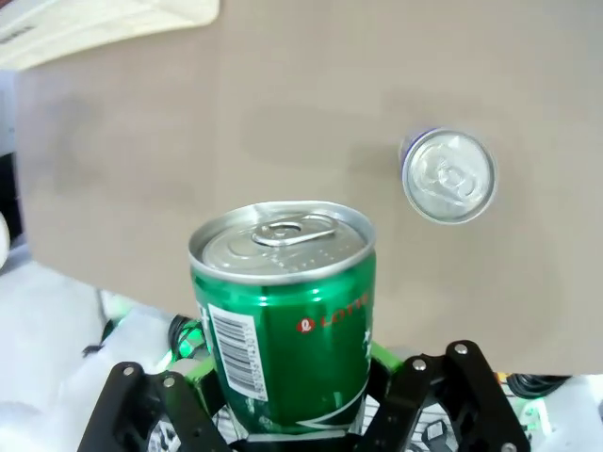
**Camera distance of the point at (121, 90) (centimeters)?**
~34.5 centimeters

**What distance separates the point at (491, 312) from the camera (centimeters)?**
~31.4 centimeters

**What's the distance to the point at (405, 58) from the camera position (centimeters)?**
~26.4 centimeters

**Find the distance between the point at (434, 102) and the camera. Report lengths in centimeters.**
~27.0 centimeters

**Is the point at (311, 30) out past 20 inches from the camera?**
no

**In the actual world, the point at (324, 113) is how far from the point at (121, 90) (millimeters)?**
~249 millimeters

